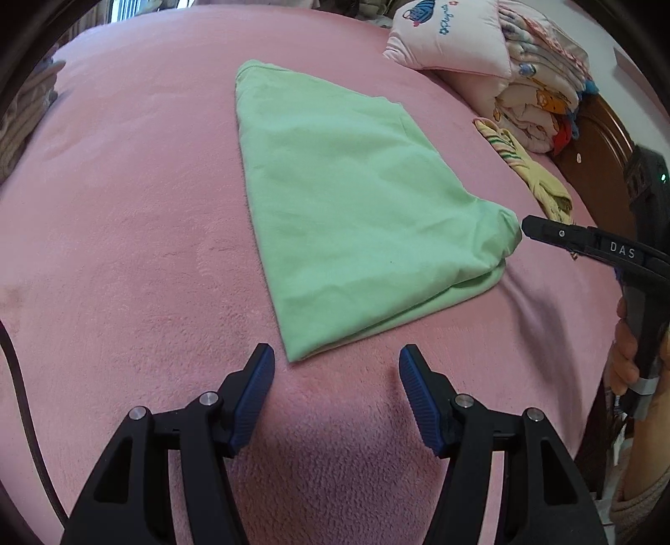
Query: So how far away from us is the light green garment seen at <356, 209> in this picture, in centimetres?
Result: 16.8 centimeters
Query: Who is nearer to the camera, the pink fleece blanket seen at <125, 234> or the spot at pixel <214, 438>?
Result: the spot at pixel <214, 438>
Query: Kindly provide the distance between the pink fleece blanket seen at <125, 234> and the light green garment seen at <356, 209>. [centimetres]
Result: 14.9 centimeters
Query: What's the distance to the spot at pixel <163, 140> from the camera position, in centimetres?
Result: 14.9 centimeters
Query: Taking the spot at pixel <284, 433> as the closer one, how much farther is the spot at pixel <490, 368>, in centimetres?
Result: 5.8 centimeters
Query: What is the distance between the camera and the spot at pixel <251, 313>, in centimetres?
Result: 12.4 centimeters
